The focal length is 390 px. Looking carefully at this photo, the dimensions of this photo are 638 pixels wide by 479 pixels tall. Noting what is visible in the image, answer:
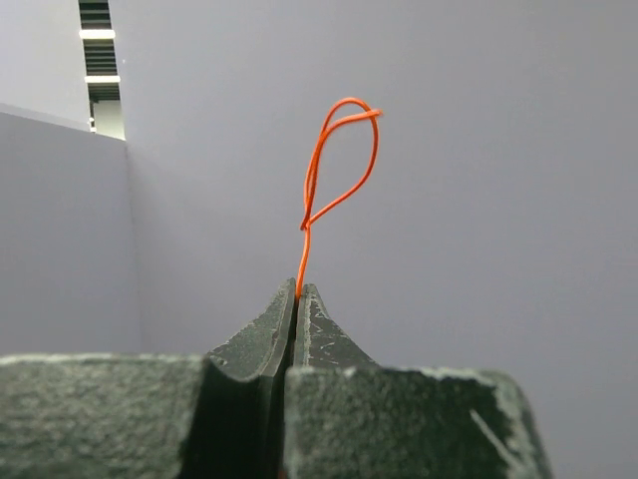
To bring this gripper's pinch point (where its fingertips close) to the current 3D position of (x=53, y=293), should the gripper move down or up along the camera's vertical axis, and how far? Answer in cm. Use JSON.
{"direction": "down", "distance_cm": 5.2}

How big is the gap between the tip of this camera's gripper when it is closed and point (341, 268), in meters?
0.555

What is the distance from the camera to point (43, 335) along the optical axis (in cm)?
50.9

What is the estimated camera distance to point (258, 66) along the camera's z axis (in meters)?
0.637

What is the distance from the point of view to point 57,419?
0.031 meters

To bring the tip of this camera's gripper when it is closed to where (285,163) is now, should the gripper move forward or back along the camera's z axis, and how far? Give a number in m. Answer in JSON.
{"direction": "forward", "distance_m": 0.517}

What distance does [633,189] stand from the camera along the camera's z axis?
26.18 inches

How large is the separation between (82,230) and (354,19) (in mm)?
531

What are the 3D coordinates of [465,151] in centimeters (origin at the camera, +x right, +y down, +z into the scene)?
(24.9, -15.3, 65.7)

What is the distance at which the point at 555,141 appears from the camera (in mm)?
651

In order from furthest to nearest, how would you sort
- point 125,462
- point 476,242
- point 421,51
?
1. point 476,242
2. point 421,51
3. point 125,462

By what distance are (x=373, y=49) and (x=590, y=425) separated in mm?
810

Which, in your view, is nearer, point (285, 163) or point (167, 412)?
point (167, 412)

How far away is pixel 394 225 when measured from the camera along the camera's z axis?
2.242 ft

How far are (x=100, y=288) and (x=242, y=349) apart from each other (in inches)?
24.84

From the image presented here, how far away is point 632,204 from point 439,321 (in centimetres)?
39.0

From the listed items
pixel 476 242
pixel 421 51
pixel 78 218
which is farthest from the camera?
pixel 476 242

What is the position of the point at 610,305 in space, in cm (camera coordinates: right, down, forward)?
(53.5, 11.6, 70.4)

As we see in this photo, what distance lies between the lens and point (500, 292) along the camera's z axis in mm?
704

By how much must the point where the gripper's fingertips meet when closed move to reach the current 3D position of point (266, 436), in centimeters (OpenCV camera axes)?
(-0.2, 1.3, -8.9)

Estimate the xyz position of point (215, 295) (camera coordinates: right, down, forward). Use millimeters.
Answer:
(-187, 99, 716)

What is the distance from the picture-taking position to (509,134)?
2.132ft

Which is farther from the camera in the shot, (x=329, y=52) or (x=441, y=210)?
(x=441, y=210)

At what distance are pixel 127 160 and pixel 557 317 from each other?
0.822 meters

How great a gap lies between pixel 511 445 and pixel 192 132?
69.9 centimetres

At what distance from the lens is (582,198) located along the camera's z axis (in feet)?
2.195
